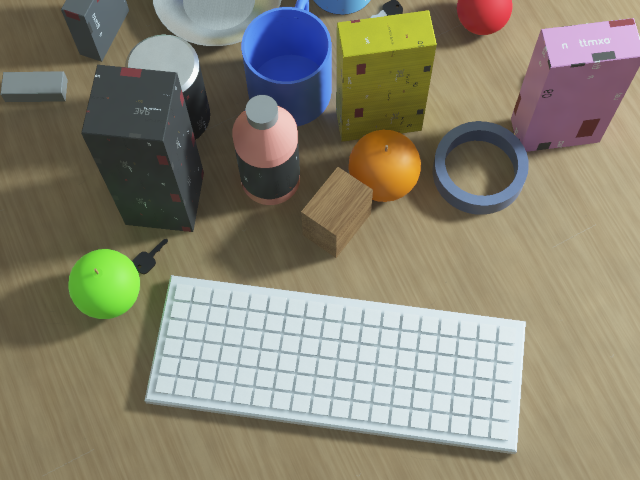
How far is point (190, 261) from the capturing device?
1052 mm

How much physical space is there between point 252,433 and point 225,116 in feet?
1.142

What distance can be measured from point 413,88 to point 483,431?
341 mm

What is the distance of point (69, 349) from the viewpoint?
1019 mm

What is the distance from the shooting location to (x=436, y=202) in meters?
1.074

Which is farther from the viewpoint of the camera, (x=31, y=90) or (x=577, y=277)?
(x=31, y=90)

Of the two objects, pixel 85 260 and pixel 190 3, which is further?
pixel 190 3

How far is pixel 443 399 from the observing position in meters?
0.979

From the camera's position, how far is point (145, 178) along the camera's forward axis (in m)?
0.951

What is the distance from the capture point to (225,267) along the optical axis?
3.443 feet

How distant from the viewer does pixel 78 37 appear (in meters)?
1.108

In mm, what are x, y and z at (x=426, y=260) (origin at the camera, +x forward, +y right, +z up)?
(1050, 109, -21)

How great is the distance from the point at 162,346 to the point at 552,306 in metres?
0.391

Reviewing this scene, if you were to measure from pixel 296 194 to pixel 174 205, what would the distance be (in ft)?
0.463

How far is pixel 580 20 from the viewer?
115.6 cm

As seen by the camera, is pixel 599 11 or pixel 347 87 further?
pixel 599 11

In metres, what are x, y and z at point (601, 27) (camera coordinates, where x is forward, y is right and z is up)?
(0.949, 0.261, 0.197)
